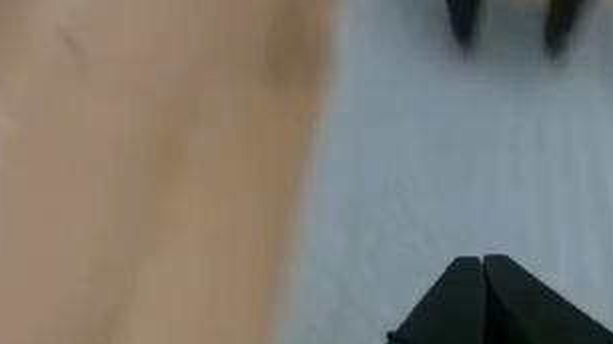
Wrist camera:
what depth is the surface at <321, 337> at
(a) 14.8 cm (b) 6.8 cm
(a)
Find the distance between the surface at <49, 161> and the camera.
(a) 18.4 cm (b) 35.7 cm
(a)
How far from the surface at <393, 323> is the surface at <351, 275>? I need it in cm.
1.6 cm
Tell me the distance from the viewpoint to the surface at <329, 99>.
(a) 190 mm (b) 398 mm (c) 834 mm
(a)
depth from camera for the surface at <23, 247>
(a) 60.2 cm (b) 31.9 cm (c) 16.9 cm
(c)
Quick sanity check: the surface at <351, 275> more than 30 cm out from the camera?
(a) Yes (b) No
(b)
